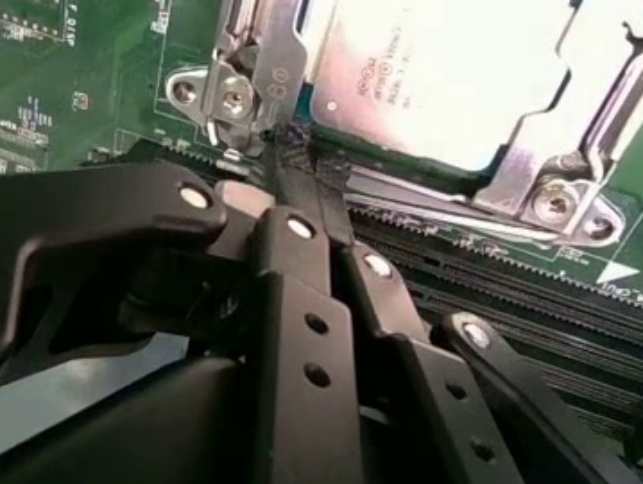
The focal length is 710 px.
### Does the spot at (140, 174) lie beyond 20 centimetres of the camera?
nope

